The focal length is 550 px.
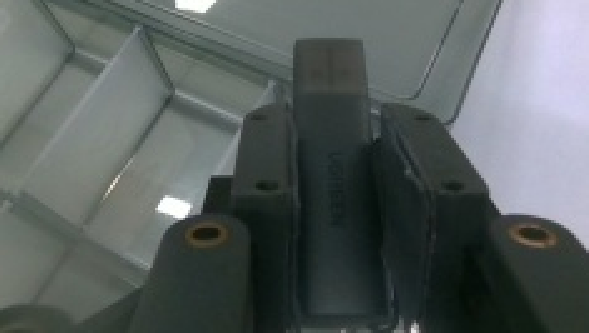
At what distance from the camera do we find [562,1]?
0.687 ft

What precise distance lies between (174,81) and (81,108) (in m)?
0.048

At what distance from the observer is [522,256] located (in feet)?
0.213

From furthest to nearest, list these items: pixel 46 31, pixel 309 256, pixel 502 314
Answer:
pixel 46 31
pixel 309 256
pixel 502 314

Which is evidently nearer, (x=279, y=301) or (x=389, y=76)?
(x=279, y=301)

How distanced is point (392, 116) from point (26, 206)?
108mm

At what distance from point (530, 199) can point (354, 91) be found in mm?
91

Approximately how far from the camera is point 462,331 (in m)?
0.080

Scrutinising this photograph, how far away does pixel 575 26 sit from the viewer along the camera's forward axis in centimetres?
20.5

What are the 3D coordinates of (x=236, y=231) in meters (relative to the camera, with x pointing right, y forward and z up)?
(-0.007, 0.071, -0.008)

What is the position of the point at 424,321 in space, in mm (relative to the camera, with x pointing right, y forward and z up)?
(18, 79, -22)

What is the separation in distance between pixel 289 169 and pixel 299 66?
5.6 cm

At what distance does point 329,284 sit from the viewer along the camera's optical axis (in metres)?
0.087

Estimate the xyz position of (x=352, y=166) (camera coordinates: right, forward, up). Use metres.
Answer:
(0.011, 0.101, 0.000)

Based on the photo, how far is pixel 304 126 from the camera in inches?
4.39

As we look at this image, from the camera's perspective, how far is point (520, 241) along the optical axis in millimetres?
68

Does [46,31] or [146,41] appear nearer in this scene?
[146,41]

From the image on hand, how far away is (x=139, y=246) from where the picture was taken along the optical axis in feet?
0.599

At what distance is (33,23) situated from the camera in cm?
18.8

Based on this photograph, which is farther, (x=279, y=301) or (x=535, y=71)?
(x=535, y=71)

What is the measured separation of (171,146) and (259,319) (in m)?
0.126

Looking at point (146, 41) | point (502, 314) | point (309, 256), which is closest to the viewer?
point (502, 314)

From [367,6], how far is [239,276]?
0.170 meters
